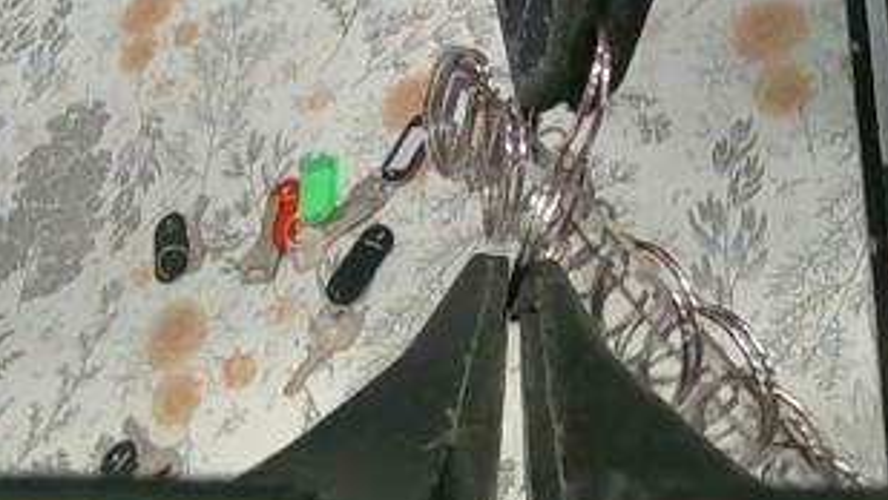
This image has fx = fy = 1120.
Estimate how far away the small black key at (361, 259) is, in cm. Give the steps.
Actual span ≈ 4.6 cm
Edge pixels: (336, 302), (382, 226)
Span in pixels = sqrt((382 - 336)^2 + (302 - 226)^2) = 89 px
Distance from the camera = focal length * actual span / span in pixels = 1120 * 4.6 / 89 = 57.9 cm
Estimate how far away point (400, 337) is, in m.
0.55
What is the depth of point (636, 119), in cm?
57.0
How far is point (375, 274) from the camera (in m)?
0.58
